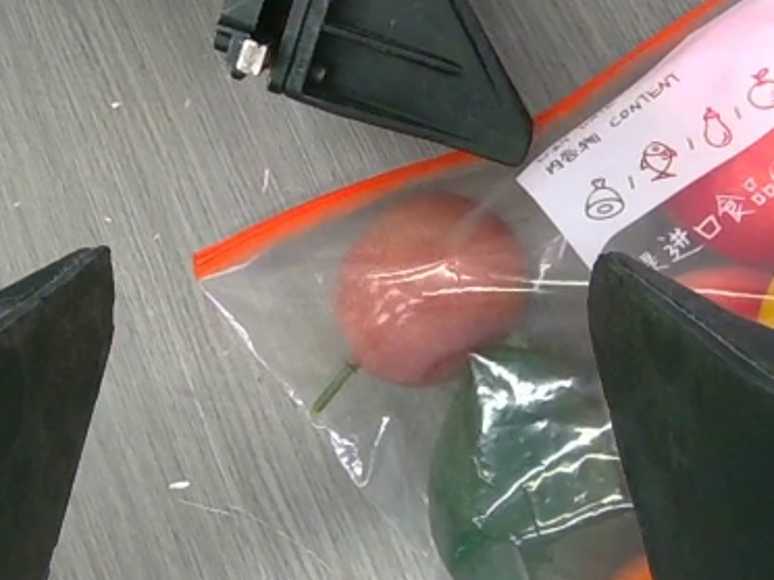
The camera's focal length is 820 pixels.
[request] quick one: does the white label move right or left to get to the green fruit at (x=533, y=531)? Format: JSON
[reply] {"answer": "left"}
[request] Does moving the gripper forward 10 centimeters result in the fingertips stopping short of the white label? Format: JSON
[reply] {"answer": false}
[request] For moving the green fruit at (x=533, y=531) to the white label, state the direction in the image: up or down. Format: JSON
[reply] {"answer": "up"}
